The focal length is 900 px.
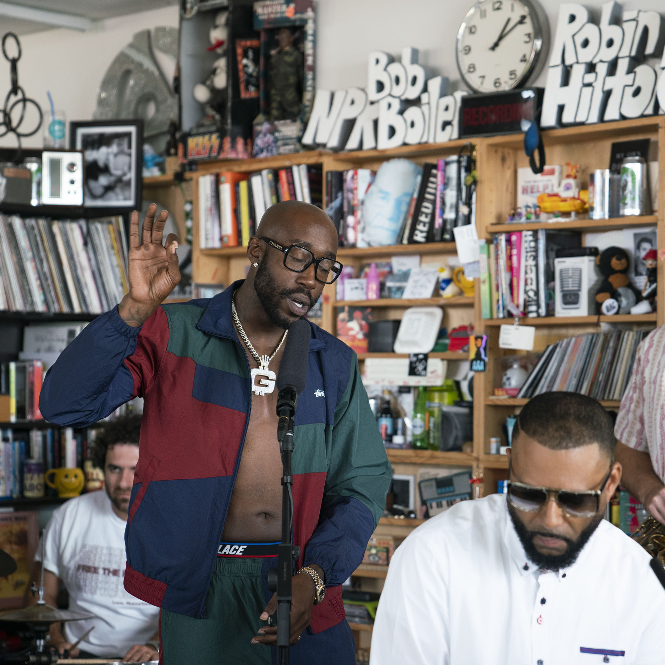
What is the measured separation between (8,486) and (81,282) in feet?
3.06

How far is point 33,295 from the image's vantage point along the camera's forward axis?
3871 mm

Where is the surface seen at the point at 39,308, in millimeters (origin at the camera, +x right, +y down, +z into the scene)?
(-1260, -102, 3867)

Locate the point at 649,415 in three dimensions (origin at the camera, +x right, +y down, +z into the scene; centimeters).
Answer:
(89, 23, 253)

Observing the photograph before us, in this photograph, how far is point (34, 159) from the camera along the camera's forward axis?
12.8 ft

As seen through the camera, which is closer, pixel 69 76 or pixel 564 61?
pixel 564 61

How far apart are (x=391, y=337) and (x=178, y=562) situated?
2.28 meters

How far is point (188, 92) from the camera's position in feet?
14.6

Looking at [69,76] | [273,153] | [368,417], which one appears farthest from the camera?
[69,76]

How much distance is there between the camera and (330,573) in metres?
1.80

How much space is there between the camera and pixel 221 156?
14.0 ft

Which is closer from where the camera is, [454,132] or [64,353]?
[64,353]

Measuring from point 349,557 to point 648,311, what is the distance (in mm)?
1938

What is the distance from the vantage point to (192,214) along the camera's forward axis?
14.9ft

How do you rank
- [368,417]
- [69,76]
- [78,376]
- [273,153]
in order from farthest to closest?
[69,76] > [273,153] > [368,417] > [78,376]

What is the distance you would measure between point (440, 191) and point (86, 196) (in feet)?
5.27

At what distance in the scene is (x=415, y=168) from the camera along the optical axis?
3930mm

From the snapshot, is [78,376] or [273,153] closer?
[78,376]

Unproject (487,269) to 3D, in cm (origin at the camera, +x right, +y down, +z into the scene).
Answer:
(63, -26, 365)

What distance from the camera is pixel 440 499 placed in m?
3.87

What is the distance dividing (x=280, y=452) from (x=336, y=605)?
0.58 meters

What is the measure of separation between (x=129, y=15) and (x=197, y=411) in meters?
3.67

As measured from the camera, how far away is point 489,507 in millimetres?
1785
